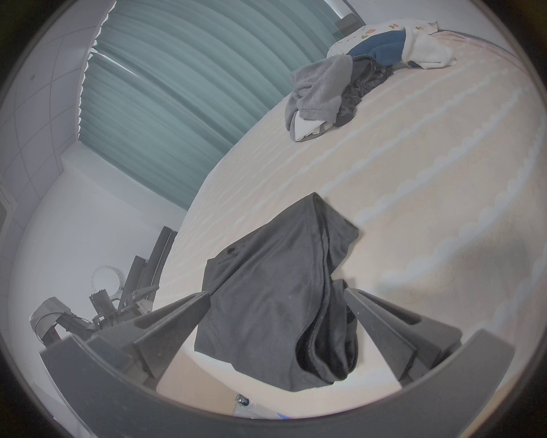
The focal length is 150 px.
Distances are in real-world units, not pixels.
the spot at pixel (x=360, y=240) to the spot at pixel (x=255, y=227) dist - 20 cm
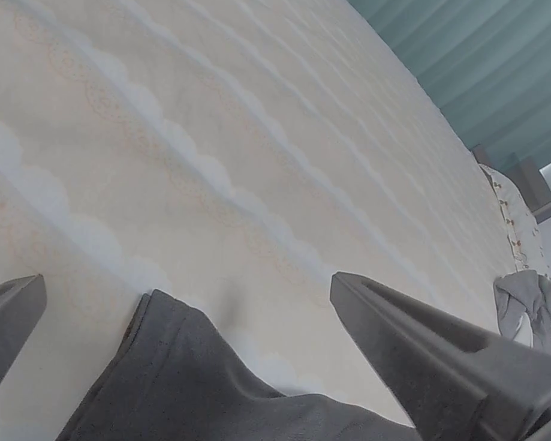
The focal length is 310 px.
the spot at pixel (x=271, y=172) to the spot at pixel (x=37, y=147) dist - 15 cm
